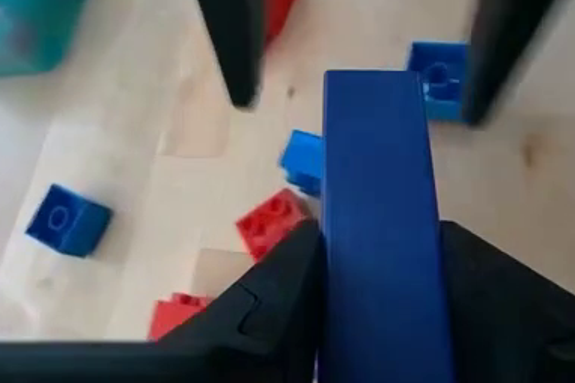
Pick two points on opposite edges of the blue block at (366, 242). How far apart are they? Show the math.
Actual size ≈ 2.2 cm
Endpoints: (325, 242), (438, 242)
Size in pixels = 438 - 325 = 113 px
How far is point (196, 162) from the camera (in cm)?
28.2
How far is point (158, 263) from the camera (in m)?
0.266
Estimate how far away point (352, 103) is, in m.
0.116
